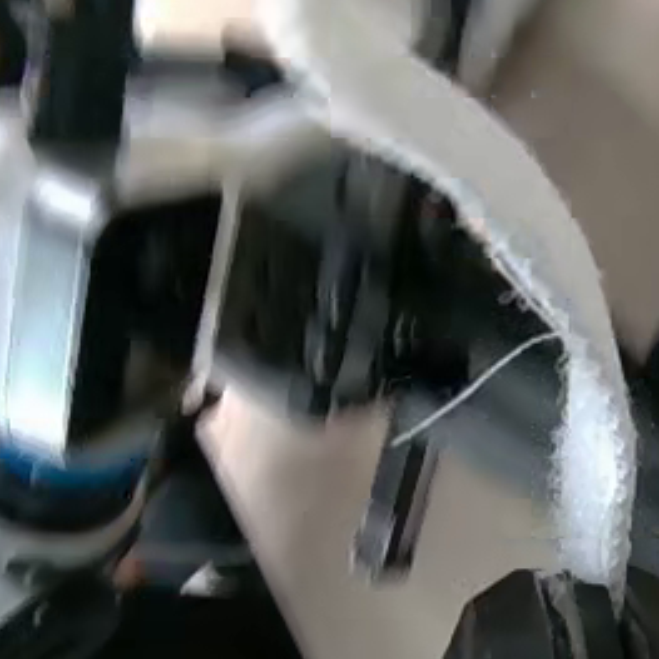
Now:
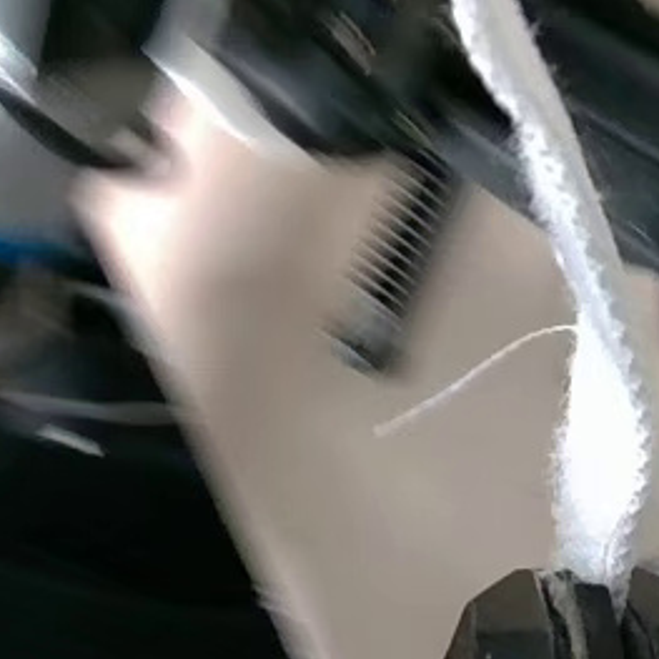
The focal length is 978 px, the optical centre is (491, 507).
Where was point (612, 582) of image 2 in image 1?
on the gripper
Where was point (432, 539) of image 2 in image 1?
out of view
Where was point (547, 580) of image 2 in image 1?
on the gripper
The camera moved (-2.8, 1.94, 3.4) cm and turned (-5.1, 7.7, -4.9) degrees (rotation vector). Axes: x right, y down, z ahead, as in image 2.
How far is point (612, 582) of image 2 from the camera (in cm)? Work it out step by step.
Same point in image 1: it moves with the camera, so can't triangulate
Depth by eye ≈ 8.4 cm
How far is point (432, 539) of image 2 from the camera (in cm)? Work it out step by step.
Same point in image 1: out of view, so can't triangulate
Depth by eye ≈ 21.7 cm
